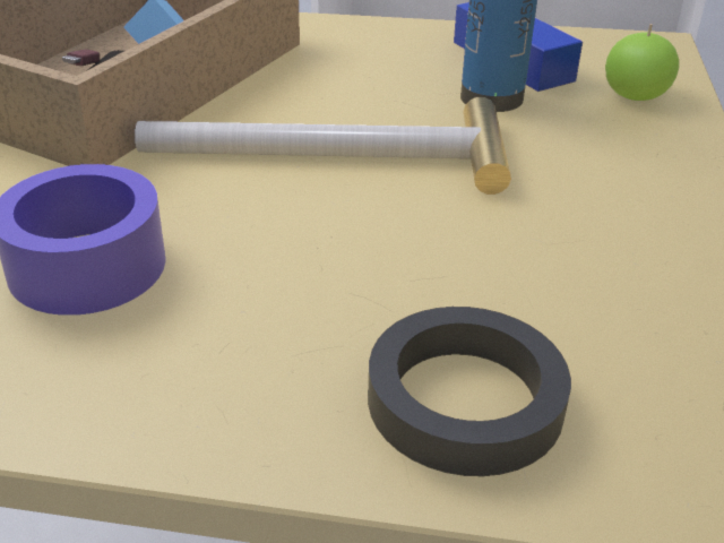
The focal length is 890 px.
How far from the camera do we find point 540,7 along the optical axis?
6.567 ft

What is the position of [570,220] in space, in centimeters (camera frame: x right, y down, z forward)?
(14.8, -3.7, 64.1)

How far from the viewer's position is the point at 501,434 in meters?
0.440

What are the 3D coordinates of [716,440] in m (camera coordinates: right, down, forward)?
(0.184, 0.088, 0.473)

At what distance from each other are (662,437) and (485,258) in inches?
6.89

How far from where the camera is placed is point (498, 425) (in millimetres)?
445

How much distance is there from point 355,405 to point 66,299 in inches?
7.57

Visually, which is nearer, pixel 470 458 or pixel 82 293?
pixel 470 458

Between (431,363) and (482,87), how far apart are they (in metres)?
0.333

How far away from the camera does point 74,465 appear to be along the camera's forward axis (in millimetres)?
447

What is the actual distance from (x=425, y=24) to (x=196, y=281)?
48.5 centimetres

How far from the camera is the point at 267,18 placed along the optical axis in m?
0.828

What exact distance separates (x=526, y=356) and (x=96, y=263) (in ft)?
0.842

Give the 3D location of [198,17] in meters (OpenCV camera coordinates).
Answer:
(-0.138, -0.215, 0.746)

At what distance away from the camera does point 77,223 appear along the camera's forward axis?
60.7cm

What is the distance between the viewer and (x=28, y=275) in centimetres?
52.9

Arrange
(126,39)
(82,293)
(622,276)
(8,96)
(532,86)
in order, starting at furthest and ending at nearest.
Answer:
(126,39) → (532,86) → (8,96) → (622,276) → (82,293)

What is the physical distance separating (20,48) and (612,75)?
537 millimetres

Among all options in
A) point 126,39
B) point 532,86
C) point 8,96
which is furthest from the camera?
point 126,39

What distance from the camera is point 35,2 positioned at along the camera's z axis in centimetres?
81.5

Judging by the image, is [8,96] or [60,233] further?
[8,96]

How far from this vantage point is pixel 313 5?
1848mm

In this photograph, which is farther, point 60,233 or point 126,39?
point 126,39
